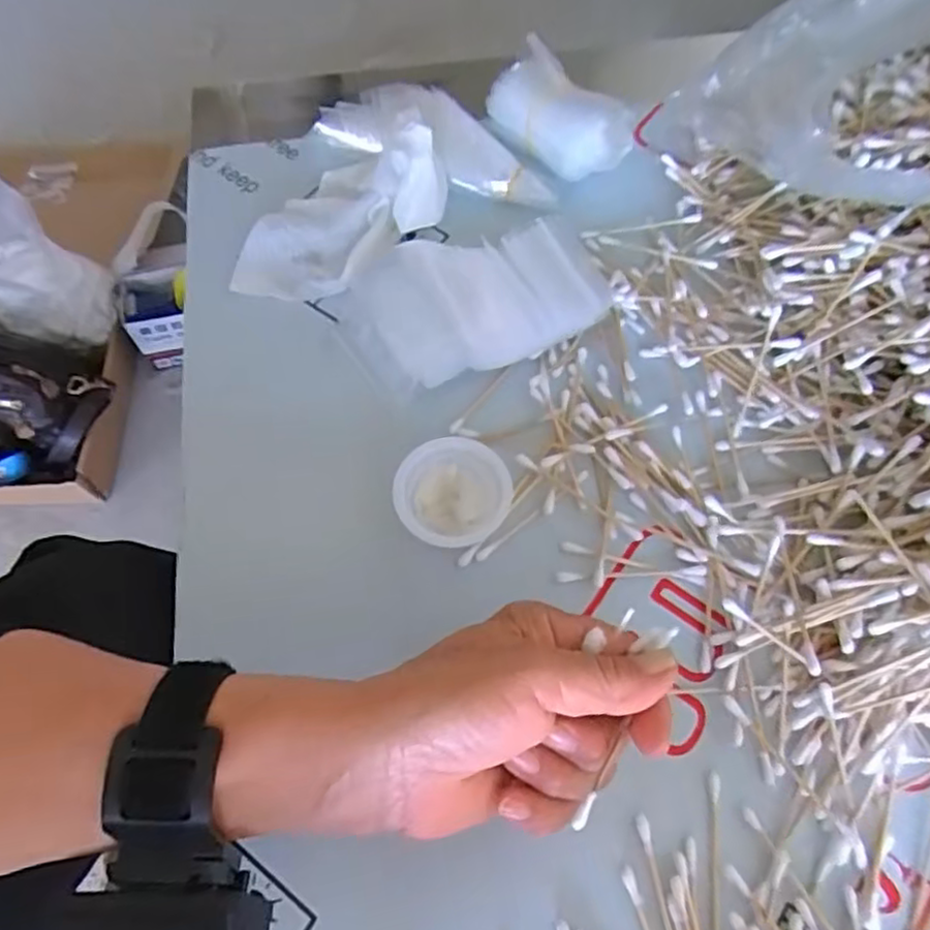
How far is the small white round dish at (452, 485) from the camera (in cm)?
33.6
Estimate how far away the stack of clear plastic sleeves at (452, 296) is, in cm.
38.1
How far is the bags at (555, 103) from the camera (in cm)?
44.0
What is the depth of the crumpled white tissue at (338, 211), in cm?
40.2
